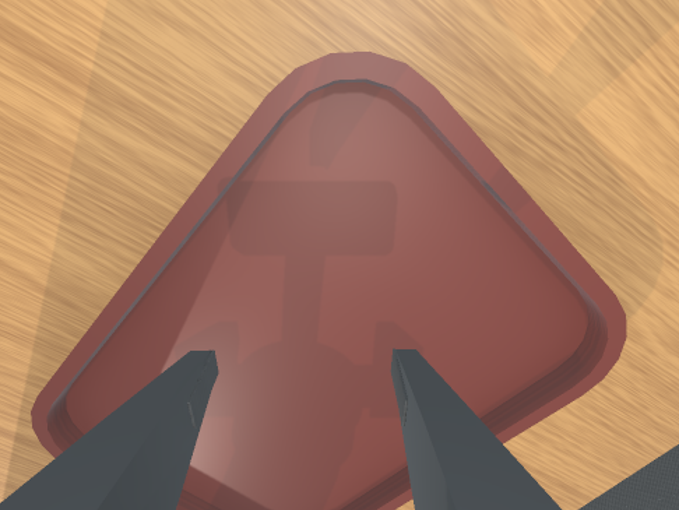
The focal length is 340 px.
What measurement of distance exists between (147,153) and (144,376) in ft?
0.372

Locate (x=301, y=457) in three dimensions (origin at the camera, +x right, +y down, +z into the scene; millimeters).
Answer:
(-22, 118, 196)

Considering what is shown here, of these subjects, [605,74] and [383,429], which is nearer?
[605,74]

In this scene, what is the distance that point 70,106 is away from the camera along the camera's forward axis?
127 millimetres

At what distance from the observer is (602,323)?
0.478ft

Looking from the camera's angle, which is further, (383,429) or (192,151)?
(383,429)

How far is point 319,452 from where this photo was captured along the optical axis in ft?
0.636

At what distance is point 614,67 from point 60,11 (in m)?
0.193

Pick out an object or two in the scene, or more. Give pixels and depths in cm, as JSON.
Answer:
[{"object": "tray", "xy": [334, 299], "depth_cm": 15.4}]

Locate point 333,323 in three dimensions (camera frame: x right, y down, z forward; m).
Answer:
(-0.003, 0.032, 0.159)

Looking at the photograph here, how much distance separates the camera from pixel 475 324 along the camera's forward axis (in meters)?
0.159

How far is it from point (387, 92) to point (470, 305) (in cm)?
9.7

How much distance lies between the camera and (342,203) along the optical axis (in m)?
0.137

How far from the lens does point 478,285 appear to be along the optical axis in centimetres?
15.1

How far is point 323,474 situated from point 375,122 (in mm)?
197

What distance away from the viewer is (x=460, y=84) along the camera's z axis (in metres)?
0.122

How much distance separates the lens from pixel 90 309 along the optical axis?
16.2 centimetres

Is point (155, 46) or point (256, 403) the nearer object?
point (155, 46)
